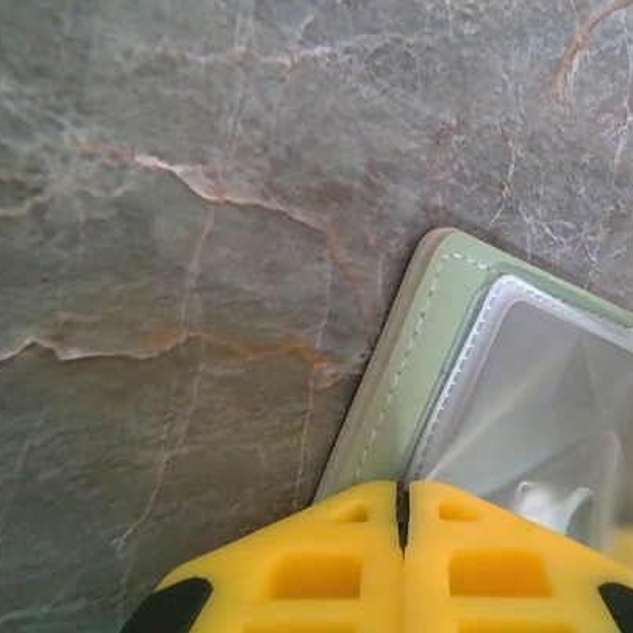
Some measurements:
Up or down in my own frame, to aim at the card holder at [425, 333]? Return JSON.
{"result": "up"}
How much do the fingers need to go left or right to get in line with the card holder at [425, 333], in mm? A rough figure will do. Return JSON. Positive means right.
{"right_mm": 3}
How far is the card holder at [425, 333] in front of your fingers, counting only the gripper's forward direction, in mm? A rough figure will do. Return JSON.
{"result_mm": 9}
